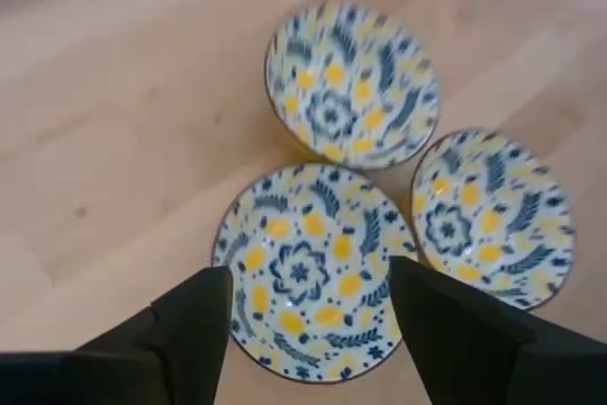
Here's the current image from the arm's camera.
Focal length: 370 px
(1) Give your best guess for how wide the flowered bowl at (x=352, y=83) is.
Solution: Approximately 12.0 centimetres.
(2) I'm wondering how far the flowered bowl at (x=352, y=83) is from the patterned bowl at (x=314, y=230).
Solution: Approximately 11.9 centimetres.
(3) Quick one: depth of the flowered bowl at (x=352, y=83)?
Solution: Approximately 28.0 centimetres.
